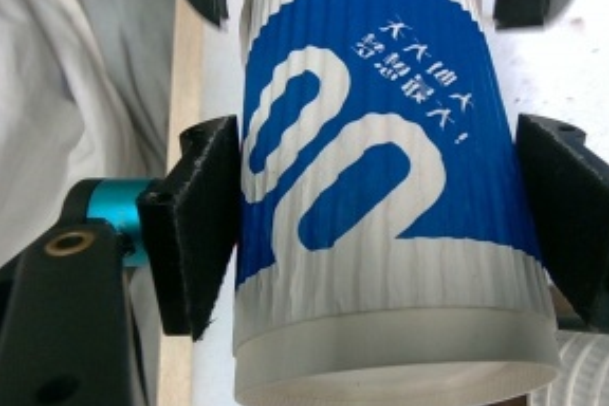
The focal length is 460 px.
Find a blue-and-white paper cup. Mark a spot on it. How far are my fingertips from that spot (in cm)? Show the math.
Where the fingertips would meet: pixel (376, 199), depth ≈ 11.2 cm
Blue-and-white paper cup: pixel (394, 320), depth ≈ 5.9 cm
Ahead = object depth - fingertip depth = 5.9 - 11.2 = -5.3 cm
Right of the fingertips ≈ -0.2 cm
Down from the fingertips ≈ 1.2 cm
Straight-line distance = √(ahead² + right² + down²) = √((-5.3)² + (-0.2)² + 1.2²) = 5.4 cm
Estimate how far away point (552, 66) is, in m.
0.26
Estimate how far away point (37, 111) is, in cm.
25.3
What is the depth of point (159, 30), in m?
0.33
